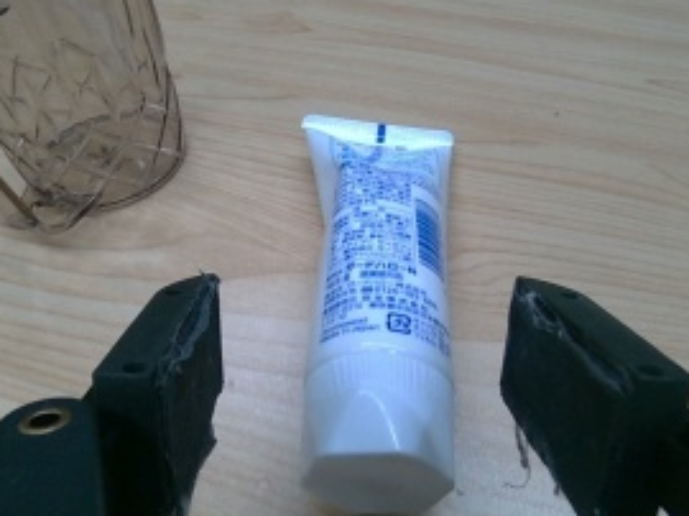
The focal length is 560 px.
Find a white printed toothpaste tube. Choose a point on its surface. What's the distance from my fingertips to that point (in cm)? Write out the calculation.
Where the fingertips would meet: pixel (362, 331), depth: about 11.2 cm
White printed toothpaste tube: pixel (376, 387), depth: about 12.7 cm
Ahead = object depth - fingertip depth = 12.7 - 11.2 = 1.5 cm
Right of the fingertips: about 0.5 cm
Down from the fingertips: about 1.4 cm
Straight-line distance = sqrt(ahead^2 + right^2 + down^2) = sqrt(1.5^2 + 0.5^2 + 1.4^2) = 2.1 cm
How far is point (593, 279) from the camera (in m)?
0.190
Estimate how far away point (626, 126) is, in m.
0.238
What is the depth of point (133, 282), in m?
0.202
